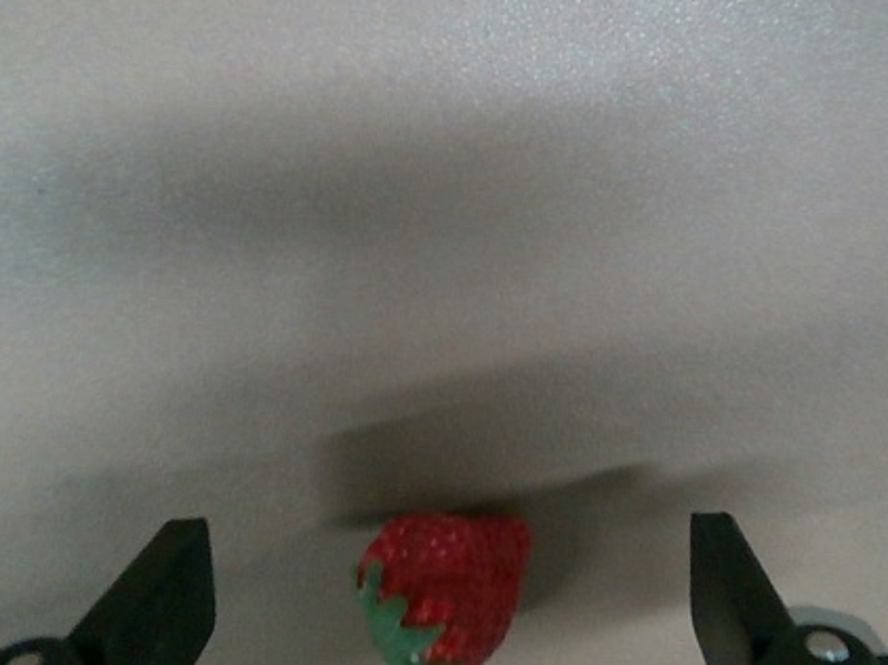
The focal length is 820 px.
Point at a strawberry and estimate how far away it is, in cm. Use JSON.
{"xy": [442, 575], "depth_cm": 15.2}
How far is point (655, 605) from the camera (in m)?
0.176
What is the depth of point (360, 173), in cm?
16.1
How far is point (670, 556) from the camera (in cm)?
17.5
